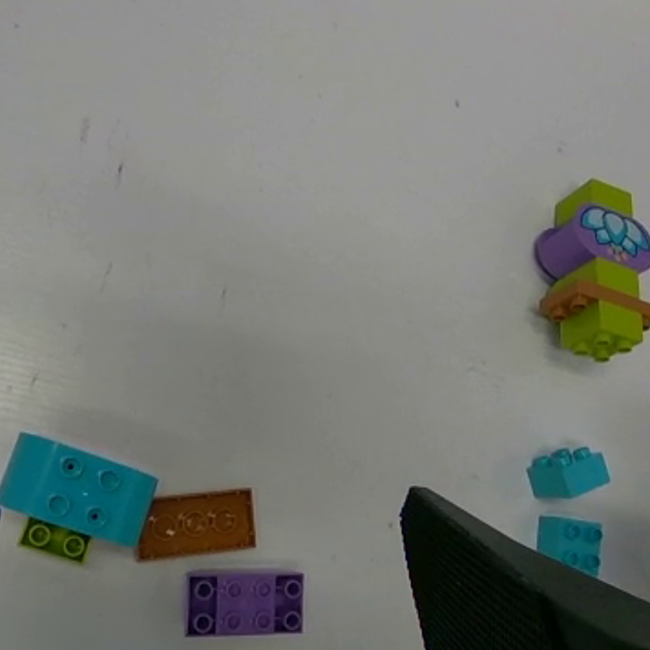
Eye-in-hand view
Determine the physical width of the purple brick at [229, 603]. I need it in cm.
3.1 cm
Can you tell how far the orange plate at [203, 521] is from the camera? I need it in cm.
37.2 cm
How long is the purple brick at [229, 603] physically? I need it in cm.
6.2 cm
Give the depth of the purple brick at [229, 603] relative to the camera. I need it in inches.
14.3 in
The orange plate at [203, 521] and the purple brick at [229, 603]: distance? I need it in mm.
43 mm
